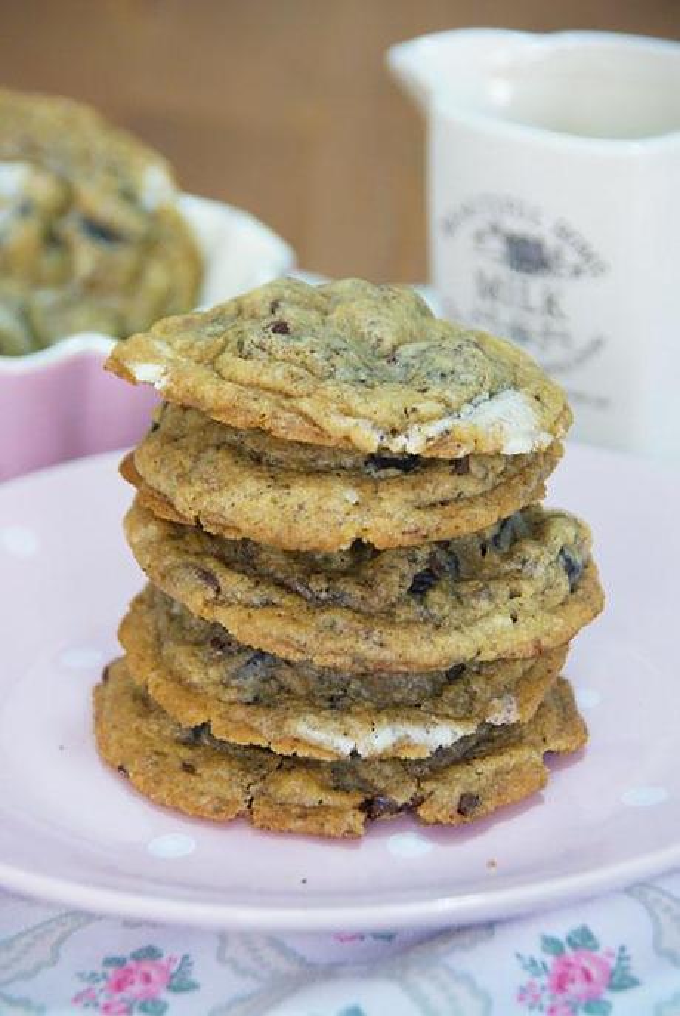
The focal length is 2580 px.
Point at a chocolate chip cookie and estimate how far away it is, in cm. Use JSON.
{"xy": [325, 786], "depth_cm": 43.6}
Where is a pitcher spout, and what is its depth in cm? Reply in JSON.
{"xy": [450, 62], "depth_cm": 59.2}
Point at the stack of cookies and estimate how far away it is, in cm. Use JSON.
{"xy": [343, 568], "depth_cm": 43.5}
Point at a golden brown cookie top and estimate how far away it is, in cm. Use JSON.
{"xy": [352, 371], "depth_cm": 42.6}
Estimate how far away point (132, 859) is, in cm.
42.2
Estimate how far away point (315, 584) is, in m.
0.43
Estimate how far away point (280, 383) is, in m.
0.42
